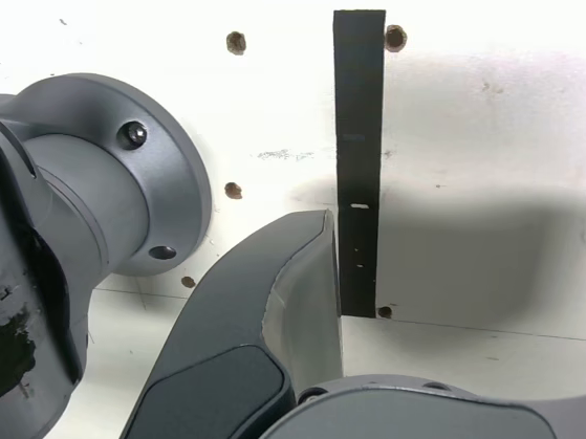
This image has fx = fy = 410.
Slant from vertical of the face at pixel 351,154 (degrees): 90 deg
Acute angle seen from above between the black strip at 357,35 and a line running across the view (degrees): 86 deg
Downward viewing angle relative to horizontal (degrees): 59 deg
